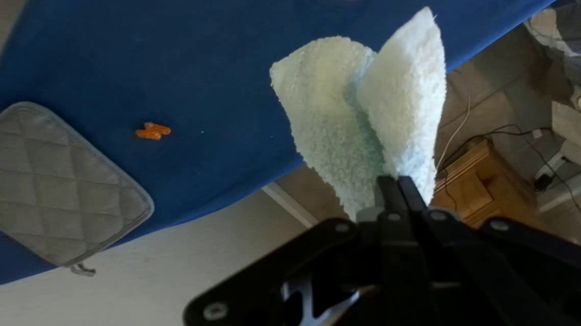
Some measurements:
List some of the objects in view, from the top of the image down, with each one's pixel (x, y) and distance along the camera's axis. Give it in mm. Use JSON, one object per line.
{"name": "small orange object", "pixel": [148, 126], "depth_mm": 465}
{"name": "small orange object", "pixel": [154, 135], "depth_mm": 468}
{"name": "wooden cabinet", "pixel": [480, 185], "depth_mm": 1485}
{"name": "gray quilted pot holder", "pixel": [62, 199], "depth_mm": 512}

